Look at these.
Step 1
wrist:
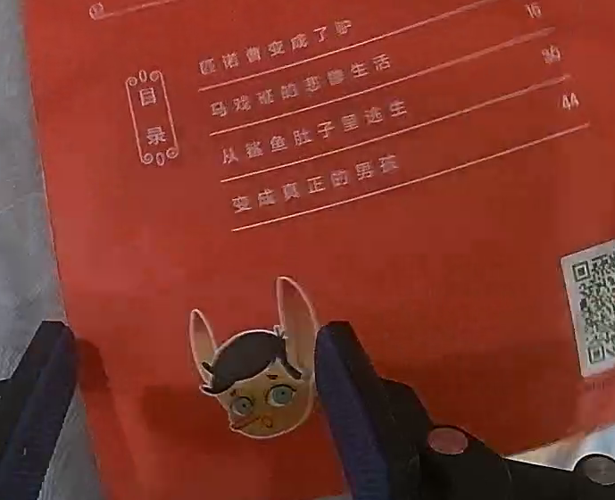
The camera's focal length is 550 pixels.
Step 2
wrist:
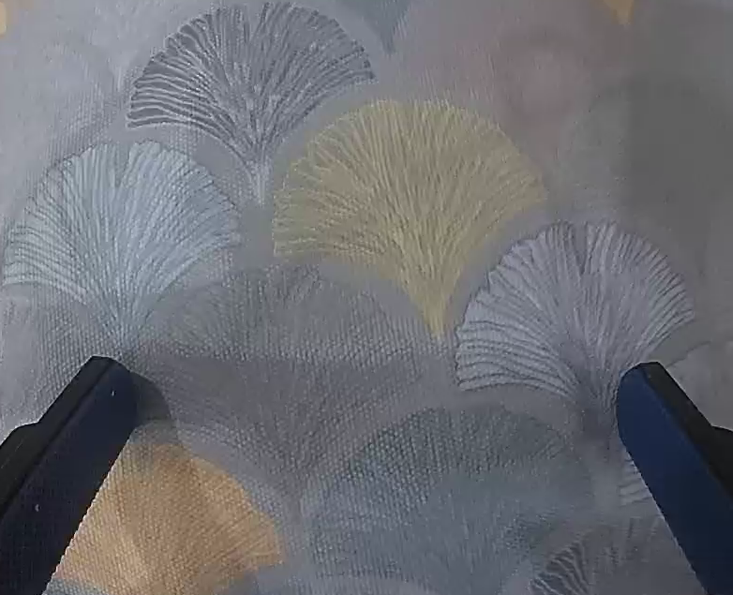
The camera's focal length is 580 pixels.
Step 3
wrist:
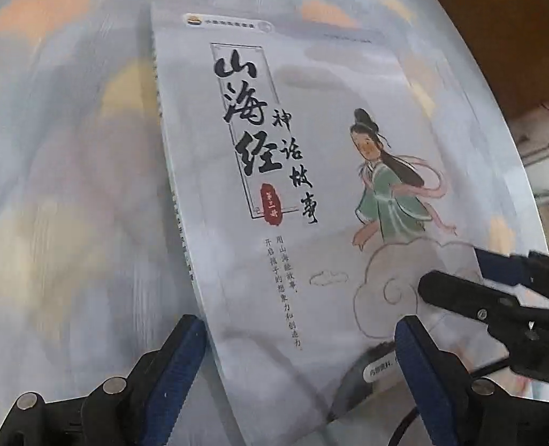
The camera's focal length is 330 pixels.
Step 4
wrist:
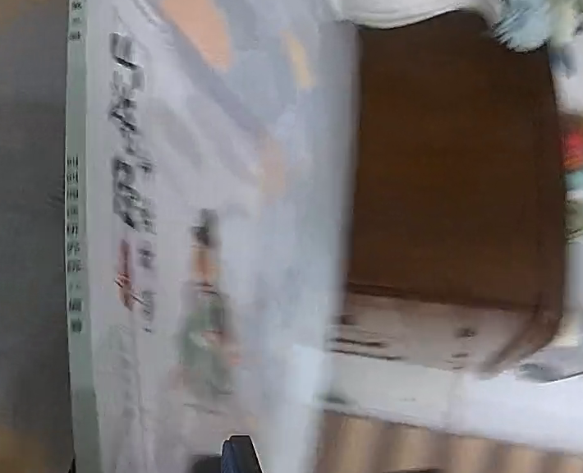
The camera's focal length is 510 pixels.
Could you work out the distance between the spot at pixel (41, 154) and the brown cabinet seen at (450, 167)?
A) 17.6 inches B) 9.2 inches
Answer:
A
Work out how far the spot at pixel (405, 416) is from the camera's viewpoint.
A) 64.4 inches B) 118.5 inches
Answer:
A
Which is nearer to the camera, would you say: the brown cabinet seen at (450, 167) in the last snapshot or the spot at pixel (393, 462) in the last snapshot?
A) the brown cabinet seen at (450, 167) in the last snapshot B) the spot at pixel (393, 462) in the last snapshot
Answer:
A
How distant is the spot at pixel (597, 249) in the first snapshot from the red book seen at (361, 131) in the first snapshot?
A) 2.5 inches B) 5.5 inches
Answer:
A
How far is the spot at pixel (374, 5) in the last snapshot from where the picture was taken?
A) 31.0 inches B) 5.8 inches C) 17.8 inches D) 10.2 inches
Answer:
C
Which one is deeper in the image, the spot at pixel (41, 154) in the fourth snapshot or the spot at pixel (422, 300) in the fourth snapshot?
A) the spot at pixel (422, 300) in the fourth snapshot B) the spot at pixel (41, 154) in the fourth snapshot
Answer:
A
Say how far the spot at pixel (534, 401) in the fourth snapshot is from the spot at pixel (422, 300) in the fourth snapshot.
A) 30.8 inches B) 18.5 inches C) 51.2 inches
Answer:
C
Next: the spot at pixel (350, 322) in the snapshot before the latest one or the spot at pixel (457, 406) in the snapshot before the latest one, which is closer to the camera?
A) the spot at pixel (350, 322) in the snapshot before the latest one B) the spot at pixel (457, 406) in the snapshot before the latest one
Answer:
B
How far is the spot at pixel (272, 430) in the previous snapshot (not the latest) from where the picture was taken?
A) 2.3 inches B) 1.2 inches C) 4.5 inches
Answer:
C
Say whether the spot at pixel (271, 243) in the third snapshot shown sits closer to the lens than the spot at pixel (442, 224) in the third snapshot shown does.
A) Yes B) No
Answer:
A
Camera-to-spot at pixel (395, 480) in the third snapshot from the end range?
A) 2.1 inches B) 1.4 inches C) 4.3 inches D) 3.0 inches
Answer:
C
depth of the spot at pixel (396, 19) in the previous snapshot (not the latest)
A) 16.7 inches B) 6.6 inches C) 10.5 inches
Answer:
C
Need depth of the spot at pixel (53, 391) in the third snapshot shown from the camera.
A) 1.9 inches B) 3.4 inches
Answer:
B
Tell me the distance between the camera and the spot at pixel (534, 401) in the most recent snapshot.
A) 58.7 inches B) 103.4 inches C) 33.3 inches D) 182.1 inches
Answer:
A
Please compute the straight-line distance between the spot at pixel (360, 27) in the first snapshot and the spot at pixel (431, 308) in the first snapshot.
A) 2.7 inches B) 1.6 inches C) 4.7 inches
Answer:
A
